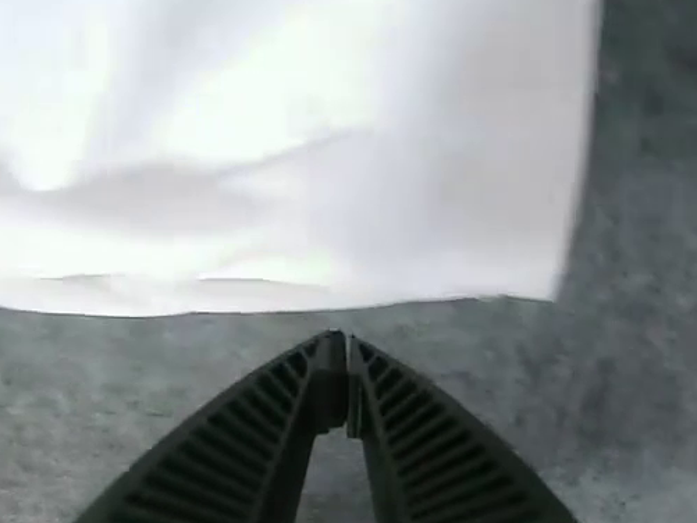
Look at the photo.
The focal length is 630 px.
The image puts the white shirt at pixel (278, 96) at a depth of 146 millimeters.
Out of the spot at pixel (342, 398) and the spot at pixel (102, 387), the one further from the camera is the spot at pixel (102, 387).
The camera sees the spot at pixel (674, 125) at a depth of 142 millimeters.
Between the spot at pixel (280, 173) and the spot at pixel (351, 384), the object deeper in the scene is the spot at pixel (280, 173).
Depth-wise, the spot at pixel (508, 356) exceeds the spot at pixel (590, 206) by 23 millimeters.
